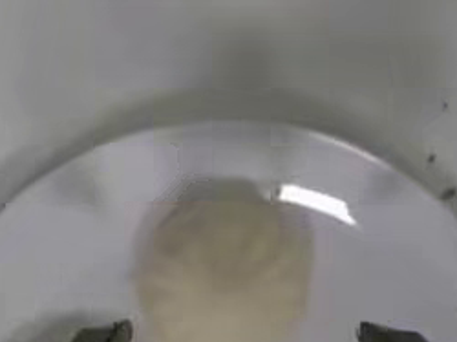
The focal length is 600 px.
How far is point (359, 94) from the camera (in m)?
0.301
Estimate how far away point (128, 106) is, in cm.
28.7
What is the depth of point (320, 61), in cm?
29.9
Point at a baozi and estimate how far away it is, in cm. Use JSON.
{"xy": [225, 275], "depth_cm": 28.7}
